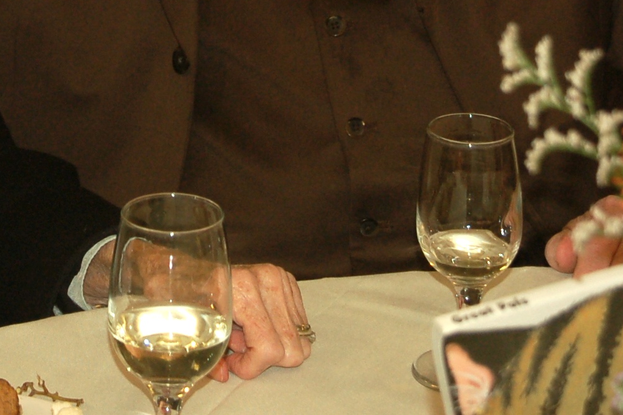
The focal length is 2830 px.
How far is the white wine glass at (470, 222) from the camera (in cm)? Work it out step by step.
Opposite edges: (466, 112), (466, 306)
Real size ≈ 12.7 cm
Size in pixels = 306 - 112 = 194 px
Distance from the camera = focal length · real size / size in pixels = 2830 · 12.7 / 194 = 185.3 cm
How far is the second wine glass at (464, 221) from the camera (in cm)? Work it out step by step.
Opposite edges: (466, 113), (466, 306)
Real size ≈ 12.7 cm
Size in pixels = 306 - 113 = 193 px
Distance from the camera = focal length · real size / size in pixels = 2830 · 12.7 / 193 = 186.2 cm
